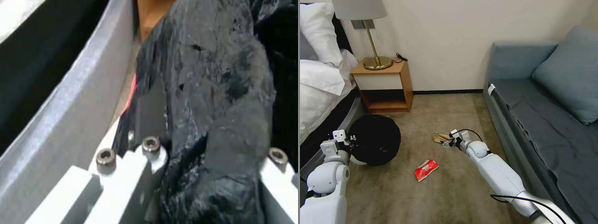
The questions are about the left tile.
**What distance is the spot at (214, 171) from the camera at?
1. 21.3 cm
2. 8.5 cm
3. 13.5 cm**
2

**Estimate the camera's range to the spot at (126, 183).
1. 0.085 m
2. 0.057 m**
1

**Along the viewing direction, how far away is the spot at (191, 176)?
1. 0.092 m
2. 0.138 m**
1

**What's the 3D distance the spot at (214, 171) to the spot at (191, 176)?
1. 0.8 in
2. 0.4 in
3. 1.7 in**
2

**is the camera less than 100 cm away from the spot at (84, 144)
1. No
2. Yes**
2

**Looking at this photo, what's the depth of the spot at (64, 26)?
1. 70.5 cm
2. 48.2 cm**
2

